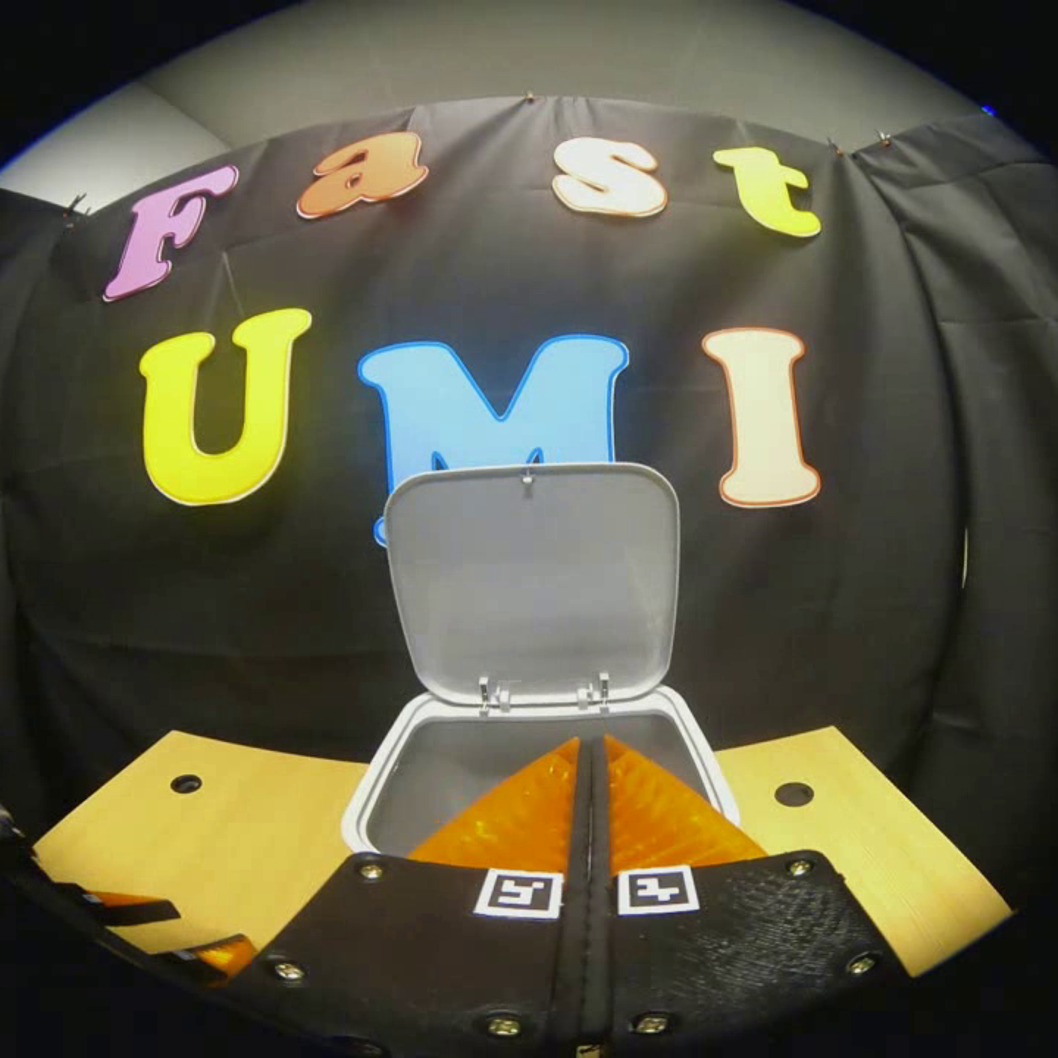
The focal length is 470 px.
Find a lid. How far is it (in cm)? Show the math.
Pixel: (535, 545)
Endpoints: (393, 584), (676, 584)
Size in pixels = 676 - 393 = 283 px
True size ≈ 20.2 cm
Distance from the camera = focal length * true size / size in pixels = 470 * 20.2 / 283 = 33.5 cm
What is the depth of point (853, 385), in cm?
59.5
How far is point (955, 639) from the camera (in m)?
0.621
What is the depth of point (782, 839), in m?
0.415
